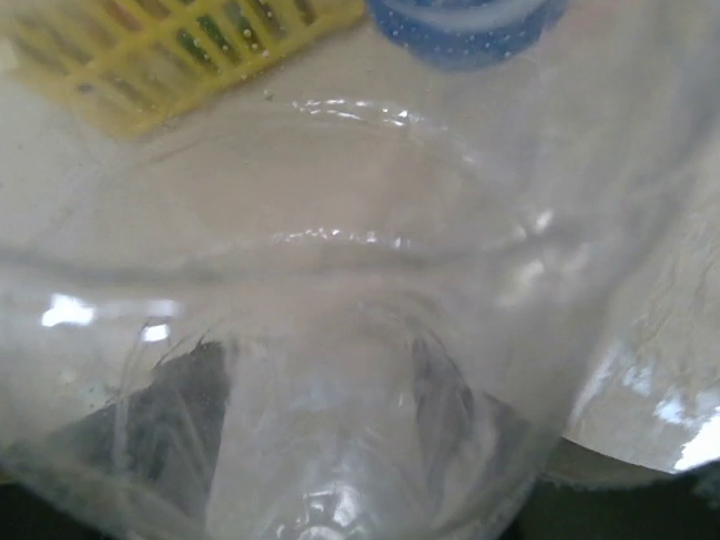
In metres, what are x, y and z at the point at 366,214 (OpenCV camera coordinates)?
(0.003, -0.030, 0.272)

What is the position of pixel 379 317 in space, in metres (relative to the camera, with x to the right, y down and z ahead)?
(0.009, 0.023, 0.246)

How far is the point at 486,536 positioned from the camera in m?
0.08

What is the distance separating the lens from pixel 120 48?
0.799ft

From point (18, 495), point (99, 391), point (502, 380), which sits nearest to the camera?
point (18, 495)

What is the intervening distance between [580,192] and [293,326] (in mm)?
158

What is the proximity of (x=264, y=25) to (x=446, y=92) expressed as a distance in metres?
0.11

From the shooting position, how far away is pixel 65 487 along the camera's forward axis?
0.197ft

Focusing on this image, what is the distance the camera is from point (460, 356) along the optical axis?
232 mm

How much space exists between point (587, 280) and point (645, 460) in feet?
0.29

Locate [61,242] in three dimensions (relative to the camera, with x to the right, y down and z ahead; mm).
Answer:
(-175, -16, 288)

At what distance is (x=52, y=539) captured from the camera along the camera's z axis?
0.06m

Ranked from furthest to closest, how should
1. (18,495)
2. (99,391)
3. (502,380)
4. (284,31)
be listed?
(284,31) > (99,391) > (502,380) > (18,495)

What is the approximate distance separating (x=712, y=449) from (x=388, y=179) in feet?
0.62

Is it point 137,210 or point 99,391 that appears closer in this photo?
point 99,391

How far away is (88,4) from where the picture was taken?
0.22 meters

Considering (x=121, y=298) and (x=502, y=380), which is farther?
(x=121, y=298)

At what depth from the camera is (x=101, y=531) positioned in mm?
71

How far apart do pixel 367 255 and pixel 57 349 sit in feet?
0.57

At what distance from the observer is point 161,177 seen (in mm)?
299

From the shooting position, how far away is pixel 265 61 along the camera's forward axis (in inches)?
11.40

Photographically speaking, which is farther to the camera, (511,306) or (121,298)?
(121,298)

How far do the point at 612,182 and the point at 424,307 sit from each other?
11.0 cm
